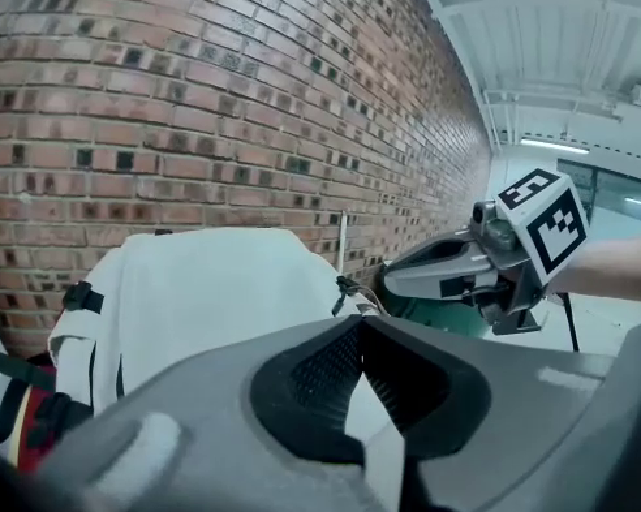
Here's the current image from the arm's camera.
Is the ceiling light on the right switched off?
No, it's lit.

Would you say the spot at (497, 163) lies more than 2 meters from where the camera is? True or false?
True

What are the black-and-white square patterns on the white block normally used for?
They are markers that let a camera track the position and orientation of the thing they're attached to.

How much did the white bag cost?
The photo doesn't show what the white bag cost.

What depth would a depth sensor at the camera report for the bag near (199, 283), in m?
The depth is 0.227 meters.

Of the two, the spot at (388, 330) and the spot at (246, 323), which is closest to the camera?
The spot at (388, 330), by the look of it.

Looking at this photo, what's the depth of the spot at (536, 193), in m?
I'd estimate 0.090 meters.

